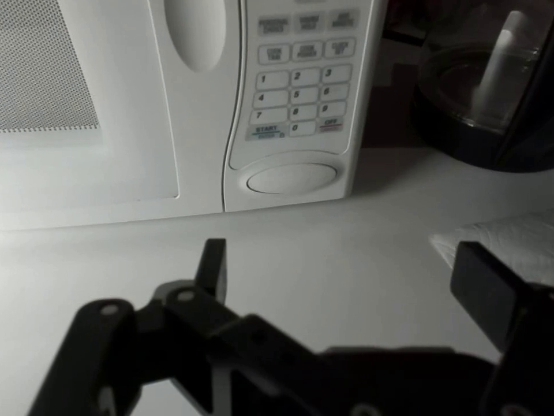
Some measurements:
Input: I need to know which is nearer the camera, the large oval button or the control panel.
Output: The control panel.
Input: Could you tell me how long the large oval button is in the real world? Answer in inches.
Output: Around 2.6 inches long.
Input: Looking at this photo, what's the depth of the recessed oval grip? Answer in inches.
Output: 8.7 inches from the camera.
